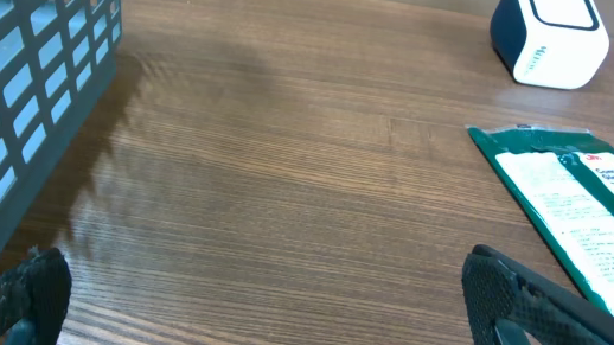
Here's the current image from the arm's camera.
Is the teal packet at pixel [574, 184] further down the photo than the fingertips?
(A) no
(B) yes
A
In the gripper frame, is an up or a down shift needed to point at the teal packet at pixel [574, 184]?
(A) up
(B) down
B
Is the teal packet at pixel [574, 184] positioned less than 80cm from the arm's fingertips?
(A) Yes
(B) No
A
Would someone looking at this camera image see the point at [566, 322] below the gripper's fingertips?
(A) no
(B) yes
B
